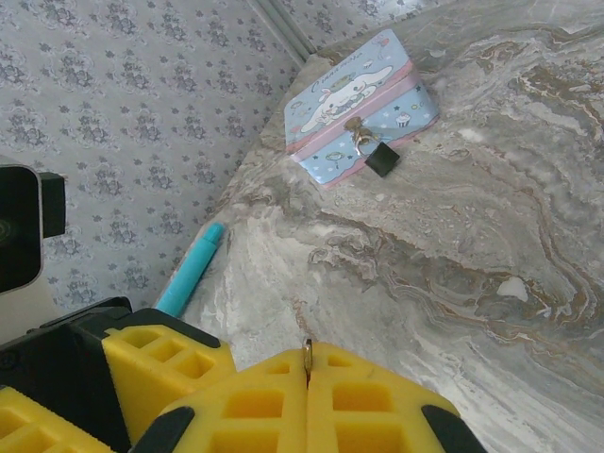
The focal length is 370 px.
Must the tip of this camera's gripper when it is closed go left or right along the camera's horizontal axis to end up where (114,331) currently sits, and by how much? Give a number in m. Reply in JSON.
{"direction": "left", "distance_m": 0.066}

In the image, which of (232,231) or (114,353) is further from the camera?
(232,231)

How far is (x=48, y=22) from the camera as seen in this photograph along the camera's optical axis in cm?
53.2

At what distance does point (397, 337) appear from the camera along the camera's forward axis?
1.042ft

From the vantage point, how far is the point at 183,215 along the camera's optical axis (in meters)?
0.697

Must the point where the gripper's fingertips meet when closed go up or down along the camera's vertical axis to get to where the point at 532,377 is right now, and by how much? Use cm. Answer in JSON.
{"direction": "down", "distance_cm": 6.5}

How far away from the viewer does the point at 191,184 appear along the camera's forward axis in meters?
0.700

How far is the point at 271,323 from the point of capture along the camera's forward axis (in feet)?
1.393

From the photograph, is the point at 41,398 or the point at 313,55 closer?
the point at 41,398

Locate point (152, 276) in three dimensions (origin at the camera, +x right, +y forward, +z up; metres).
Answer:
(-0.276, 0.672, -0.092)

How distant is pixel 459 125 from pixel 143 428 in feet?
1.317

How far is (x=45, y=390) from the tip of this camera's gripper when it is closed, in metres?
0.095

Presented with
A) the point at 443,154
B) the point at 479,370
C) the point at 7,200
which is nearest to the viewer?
the point at 7,200

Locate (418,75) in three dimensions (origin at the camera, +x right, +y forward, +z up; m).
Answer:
(0.124, 0.394, 0.162)

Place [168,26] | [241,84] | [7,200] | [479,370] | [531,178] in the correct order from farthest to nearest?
1. [241,84]
2. [168,26]
3. [531,178]
4. [479,370]
5. [7,200]

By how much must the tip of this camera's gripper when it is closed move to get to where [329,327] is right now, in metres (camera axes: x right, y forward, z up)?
(0.026, 0.276, -0.065)

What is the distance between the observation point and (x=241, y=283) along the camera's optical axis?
0.502 meters

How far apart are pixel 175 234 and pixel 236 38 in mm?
404

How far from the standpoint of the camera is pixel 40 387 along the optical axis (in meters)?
0.122

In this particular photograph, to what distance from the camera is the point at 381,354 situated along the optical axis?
319mm

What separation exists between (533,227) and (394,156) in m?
0.174

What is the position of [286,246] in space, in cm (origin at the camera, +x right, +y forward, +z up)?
(-2.2, 48.2, -2.6)

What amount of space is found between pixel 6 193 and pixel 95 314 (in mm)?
51

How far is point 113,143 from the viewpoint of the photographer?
1.990 ft

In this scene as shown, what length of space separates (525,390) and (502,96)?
0.293m

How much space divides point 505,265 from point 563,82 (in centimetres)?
19.8

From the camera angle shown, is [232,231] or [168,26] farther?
[168,26]
